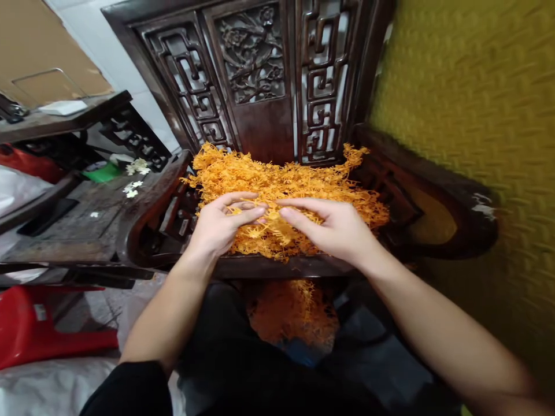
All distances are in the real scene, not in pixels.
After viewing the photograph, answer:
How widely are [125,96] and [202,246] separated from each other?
58.3 centimetres

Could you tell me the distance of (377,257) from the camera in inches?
8.48

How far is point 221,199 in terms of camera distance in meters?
0.268

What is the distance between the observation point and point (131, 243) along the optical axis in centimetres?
31.9

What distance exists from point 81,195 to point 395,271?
88.9 centimetres

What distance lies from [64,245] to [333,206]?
651mm

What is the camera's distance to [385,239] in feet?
1.758

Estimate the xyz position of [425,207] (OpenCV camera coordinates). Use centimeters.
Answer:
(34.8, -0.2, 49.3)

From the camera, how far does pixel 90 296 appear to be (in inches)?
31.53

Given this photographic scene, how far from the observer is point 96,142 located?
0.565 m

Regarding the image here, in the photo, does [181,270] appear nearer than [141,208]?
Yes

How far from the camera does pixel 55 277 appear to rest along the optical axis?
0.517 meters

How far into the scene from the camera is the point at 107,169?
1.925 ft

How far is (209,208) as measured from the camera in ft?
0.854

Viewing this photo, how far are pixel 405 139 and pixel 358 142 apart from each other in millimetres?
120

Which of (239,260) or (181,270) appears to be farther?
(239,260)

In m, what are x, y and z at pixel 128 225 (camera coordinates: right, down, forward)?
(-0.305, 0.049, 0.329)

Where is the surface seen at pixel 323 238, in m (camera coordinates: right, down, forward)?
(0.049, 0.045, 0.212)

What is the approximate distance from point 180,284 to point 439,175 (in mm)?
500

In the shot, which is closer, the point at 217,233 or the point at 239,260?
the point at 217,233

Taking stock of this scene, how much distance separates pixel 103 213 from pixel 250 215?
0.496 meters

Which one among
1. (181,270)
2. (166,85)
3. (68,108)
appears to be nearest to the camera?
(181,270)

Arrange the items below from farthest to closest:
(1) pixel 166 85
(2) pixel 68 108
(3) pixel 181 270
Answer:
(1) pixel 166 85
(2) pixel 68 108
(3) pixel 181 270
